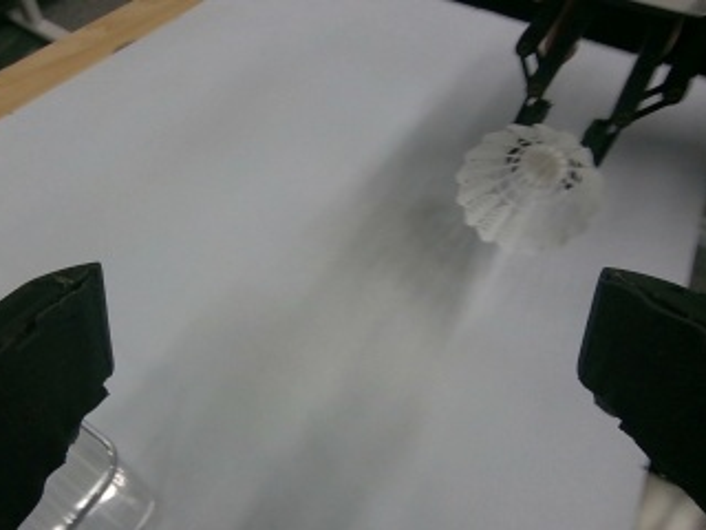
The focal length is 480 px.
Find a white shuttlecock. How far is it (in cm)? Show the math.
Pixel: (528, 179)
Edges: (483, 142), (575, 234)
Apparent size = √((575 − 483)² + (234 − 142)²) = 130 px
Actual size ≈ 6.6 cm
Depth = focal length × actual size ÷ apparent size = 480 × 6.6 ÷ 130 = 24.4 cm
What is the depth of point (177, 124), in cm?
39.2
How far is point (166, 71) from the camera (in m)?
0.44
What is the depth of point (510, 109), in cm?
42.4
